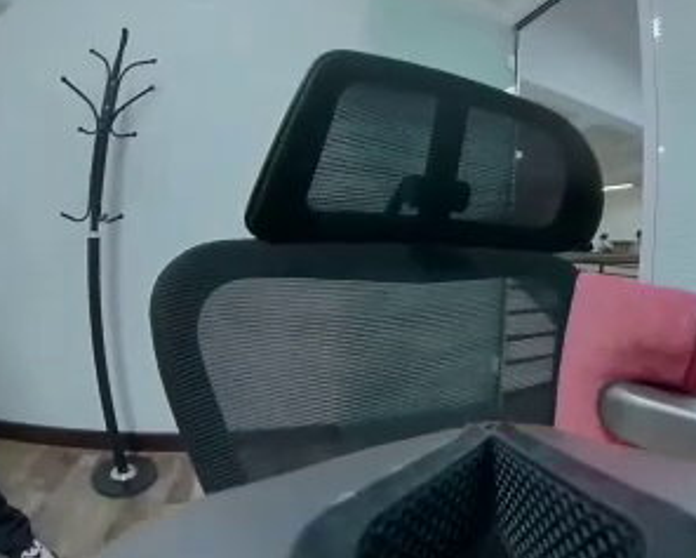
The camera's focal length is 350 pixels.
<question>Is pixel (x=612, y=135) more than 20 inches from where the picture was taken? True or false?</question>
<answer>true</answer>
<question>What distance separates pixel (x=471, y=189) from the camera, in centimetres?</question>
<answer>34.5 centimetres</answer>
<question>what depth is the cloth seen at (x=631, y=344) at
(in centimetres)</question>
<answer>11.7 centimetres</answer>
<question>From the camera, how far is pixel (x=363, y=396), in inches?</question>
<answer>14.6 inches</answer>
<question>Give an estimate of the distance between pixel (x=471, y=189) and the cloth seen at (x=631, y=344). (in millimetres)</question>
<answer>260 millimetres</answer>
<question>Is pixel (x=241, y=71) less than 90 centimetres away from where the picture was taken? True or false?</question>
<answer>false</answer>
